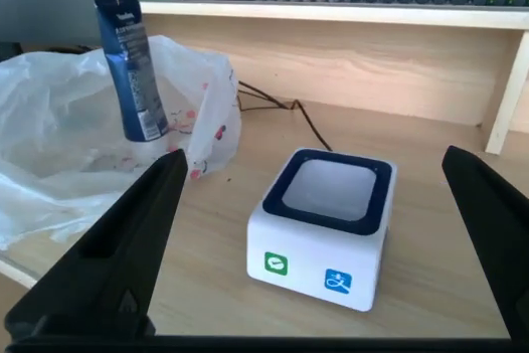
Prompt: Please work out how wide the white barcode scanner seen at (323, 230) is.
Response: 9.4 centimeters

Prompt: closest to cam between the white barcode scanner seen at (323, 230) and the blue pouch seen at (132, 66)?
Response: the white barcode scanner

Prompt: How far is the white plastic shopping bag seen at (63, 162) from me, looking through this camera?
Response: 41.5 centimeters

